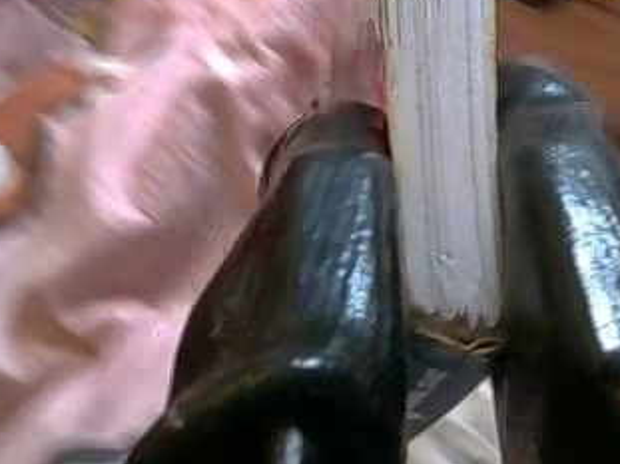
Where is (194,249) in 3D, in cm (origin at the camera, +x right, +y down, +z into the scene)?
(-5.3, 0.8, 38.6)

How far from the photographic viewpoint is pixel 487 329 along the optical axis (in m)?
0.067

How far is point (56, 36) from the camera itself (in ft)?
2.223

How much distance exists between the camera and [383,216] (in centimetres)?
6.5

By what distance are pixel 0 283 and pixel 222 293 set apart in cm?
36.5

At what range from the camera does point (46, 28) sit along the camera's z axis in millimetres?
693

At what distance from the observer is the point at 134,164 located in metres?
0.394

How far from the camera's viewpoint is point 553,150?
6.7cm

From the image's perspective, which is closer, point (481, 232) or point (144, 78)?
point (481, 232)

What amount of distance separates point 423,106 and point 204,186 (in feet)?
1.065

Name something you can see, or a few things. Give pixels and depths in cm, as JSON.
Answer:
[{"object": "pink cartoon-print blanket", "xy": [16, 130], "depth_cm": 45.0}, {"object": "thin book", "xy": [435, 12], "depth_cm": 6.9}]

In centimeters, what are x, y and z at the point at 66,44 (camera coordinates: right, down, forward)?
(-18.6, -14.5, 63.9)

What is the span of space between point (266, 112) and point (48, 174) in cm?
12.0

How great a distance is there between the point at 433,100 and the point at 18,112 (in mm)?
427

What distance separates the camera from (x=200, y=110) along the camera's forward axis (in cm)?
39.4

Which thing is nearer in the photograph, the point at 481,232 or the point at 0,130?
the point at 481,232

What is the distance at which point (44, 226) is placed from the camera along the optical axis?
0.408 m

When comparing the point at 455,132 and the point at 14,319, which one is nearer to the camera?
the point at 455,132
